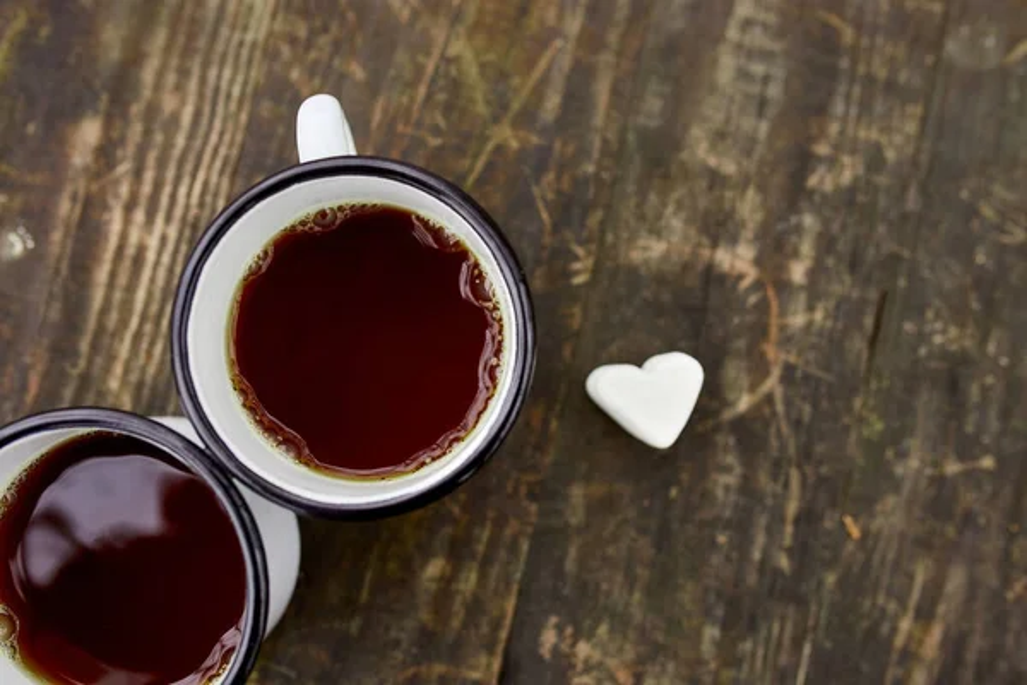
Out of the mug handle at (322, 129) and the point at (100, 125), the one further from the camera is the point at (100, 125).
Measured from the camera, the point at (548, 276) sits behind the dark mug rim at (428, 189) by 6.8 cm.
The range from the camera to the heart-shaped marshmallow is 41.1 cm.
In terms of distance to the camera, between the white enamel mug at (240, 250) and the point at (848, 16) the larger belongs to the point at (848, 16).
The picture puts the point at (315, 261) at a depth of 37.7 cm.
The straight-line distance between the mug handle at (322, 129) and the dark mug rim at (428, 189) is 3.3 cm.
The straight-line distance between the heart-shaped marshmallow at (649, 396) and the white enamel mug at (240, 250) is 12.0 cm.
